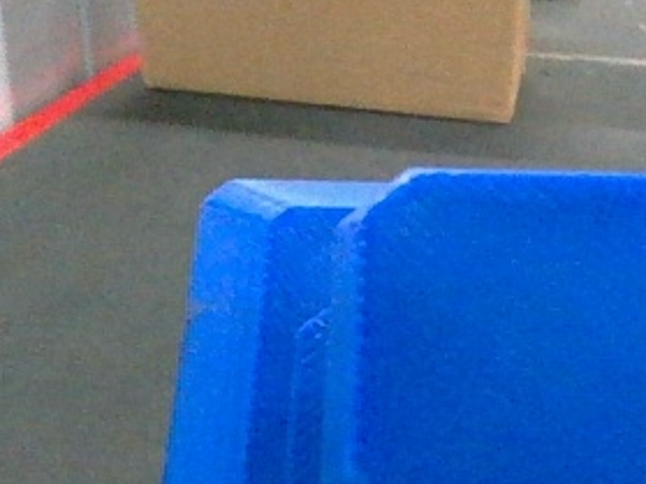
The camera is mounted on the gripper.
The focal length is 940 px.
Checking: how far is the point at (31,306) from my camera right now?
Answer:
Estimated at 69.7 cm.
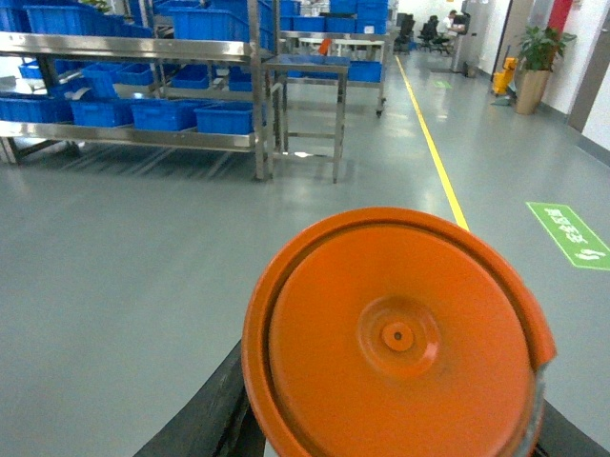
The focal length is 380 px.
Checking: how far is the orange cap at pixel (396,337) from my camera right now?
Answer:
Estimated at 6.6 cm.
